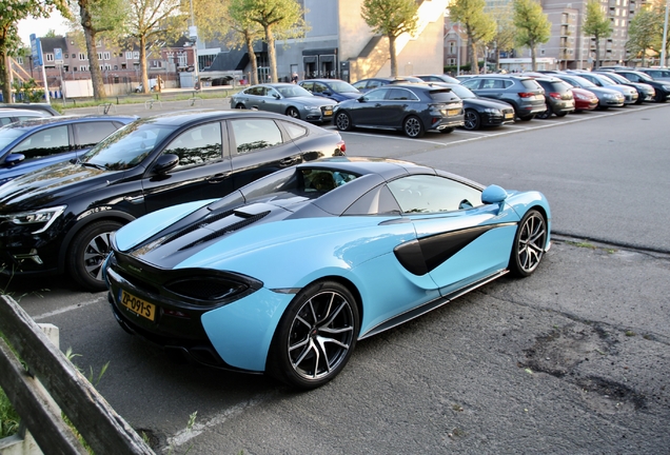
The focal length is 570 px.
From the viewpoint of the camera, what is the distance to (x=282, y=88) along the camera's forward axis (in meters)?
22.2

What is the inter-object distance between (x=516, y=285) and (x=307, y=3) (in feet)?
187

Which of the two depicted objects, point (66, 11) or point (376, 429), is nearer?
point (376, 429)

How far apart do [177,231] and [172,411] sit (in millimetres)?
1248

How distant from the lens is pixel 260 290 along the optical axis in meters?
3.41

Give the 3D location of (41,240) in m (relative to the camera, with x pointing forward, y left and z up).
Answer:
(5.28, 2.71, -0.12)

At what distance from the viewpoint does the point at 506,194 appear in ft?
16.7

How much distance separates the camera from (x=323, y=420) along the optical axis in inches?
134

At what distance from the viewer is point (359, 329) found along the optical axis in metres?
3.96

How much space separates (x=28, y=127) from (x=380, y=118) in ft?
39.0

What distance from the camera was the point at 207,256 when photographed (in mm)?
3529

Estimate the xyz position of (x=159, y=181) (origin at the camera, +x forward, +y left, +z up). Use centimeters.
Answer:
(612, 188, 49)

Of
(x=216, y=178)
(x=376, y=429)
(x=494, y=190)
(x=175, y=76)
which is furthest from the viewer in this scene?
(x=175, y=76)

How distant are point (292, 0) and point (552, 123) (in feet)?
92.6

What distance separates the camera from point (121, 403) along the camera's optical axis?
11.9ft

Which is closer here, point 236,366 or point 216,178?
point 236,366

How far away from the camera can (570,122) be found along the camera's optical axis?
850 inches

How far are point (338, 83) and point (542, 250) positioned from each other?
1923 centimetres

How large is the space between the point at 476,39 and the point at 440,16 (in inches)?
230

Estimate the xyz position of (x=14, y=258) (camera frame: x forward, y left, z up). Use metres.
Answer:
(5.27, 2.96, -0.29)

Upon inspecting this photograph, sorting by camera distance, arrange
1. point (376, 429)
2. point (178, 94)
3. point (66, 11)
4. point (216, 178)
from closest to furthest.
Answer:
1. point (376, 429)
2. point (216, 178)
3. point (66, 11)
4. point (178, 94)

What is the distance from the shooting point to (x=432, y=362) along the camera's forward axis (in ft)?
13.4

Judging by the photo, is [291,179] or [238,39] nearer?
[291,179]
